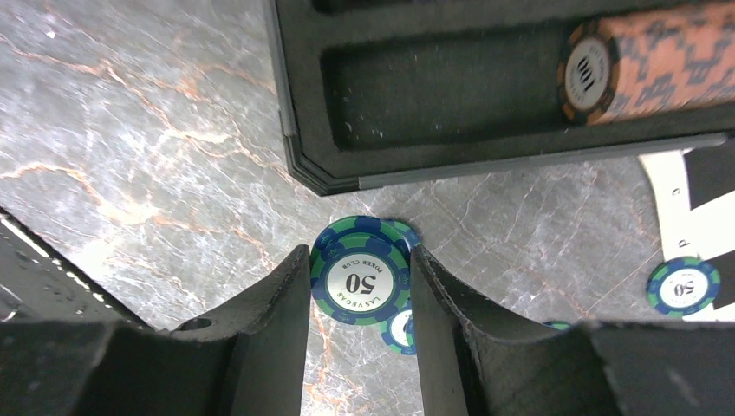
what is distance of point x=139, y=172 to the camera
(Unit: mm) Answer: About 218mm from the camera.
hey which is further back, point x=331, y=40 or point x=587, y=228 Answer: Point x=587, y=228 is further.
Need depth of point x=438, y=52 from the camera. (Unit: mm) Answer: 162mm.
